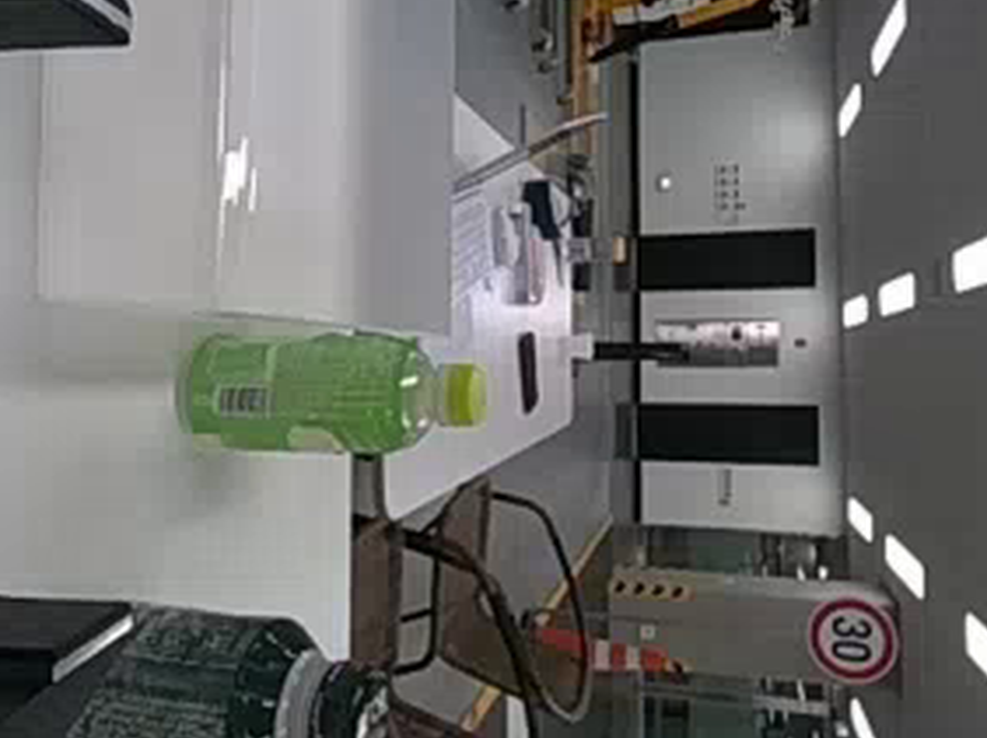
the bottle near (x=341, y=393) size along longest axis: 6.0 inches
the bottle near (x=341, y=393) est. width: 2.2 inches
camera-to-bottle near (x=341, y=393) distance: 14.2 inches
